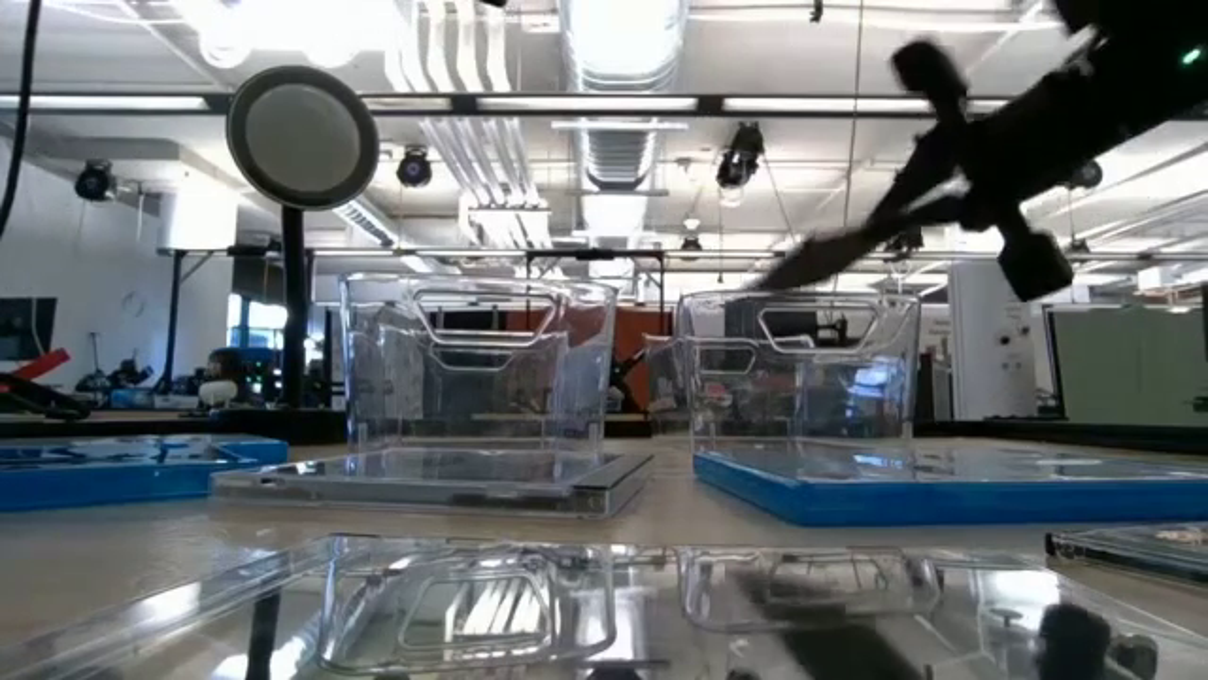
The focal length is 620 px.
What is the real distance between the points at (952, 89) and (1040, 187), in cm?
8.6
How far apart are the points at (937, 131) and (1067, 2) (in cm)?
8.9
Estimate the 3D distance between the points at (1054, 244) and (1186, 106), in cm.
9.0
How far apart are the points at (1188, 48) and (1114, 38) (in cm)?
3.6
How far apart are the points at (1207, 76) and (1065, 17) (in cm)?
7.4
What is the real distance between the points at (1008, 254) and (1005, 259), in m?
0.004
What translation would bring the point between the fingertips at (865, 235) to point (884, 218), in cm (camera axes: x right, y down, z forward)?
0.5, -0.9, -2.0
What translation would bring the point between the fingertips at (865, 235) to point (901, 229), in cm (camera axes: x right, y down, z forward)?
1.1, 0.2, -3.3
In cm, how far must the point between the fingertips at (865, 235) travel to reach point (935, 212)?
6.1
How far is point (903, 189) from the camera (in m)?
0.424
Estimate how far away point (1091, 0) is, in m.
0.329
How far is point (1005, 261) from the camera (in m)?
0.380
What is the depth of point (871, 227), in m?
0.454
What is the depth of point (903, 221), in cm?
43.0
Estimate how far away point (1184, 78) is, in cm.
32.1
